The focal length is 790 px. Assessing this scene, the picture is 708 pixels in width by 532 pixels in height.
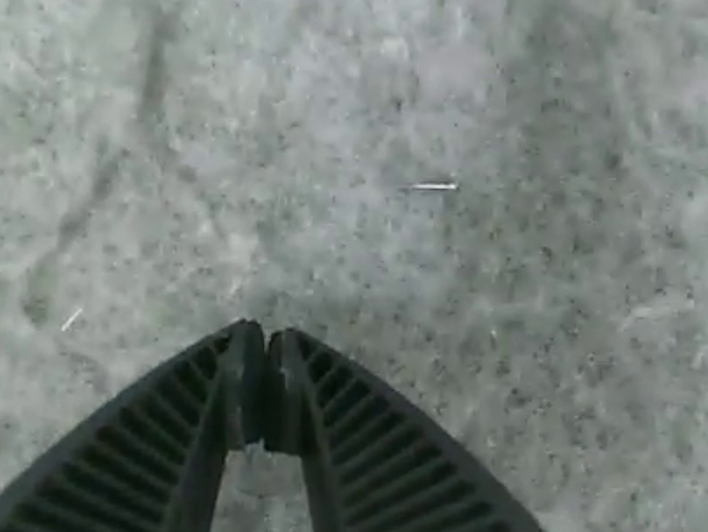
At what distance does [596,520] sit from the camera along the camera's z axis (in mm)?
149

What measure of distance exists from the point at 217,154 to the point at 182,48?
18 millimetres

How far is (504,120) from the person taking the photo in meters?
0.14

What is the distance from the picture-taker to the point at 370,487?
0.317 feet

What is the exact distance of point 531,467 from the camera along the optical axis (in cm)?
14.5

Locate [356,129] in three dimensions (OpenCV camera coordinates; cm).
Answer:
(0.0, -2.3, 13.5)

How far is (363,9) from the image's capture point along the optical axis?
0.440 ft

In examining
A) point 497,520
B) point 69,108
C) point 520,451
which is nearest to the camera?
point 497,520

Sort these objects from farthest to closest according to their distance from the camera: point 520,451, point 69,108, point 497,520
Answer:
point 520,451
point 69,108
point 497,520

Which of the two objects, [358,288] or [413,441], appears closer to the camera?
[413,441]

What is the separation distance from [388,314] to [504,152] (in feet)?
0.12

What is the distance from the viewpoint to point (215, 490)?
0.11m

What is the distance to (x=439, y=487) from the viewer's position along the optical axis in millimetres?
94

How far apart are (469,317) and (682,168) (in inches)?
2.00

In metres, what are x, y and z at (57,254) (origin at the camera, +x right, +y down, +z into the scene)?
(-0.046, -0.002, 0.123)

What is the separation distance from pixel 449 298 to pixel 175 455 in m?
0.06

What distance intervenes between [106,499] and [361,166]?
6.7 centimetres

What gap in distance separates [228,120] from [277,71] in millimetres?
12

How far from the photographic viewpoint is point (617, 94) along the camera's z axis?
0.483ft

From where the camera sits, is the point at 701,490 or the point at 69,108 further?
the point at 701,490

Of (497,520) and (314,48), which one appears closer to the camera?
(497,520)

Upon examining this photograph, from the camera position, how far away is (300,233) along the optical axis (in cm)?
13.3

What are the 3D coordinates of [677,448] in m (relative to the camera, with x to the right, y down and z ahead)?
(0.060, 0.034, 0.152)
